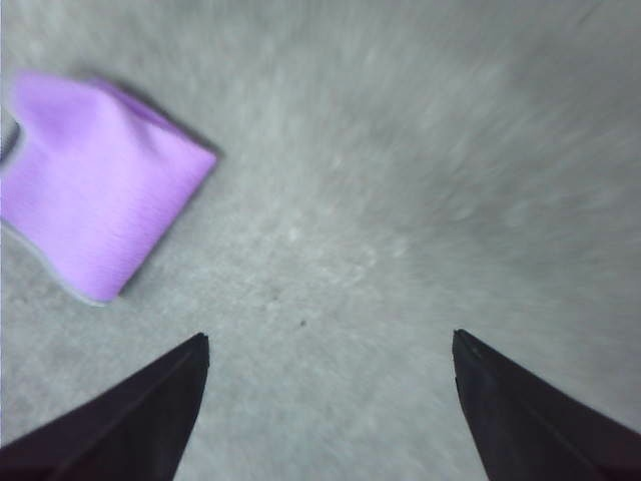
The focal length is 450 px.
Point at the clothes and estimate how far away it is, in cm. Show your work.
Pixel: (95, 195)
Opposite edges: (25, 243), (134, 97)
Size in the image = sqrt((134 - 25)^2 + (243 - 97)^2) = 182 px
Physical size ≈ 12.4 cm
Distance from the camera = focal length * physical size / size in the image = 450 * 12.4 / 182 = 30.7 cm
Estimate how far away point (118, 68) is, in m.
0.322
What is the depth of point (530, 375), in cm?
9.9
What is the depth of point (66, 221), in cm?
30.5
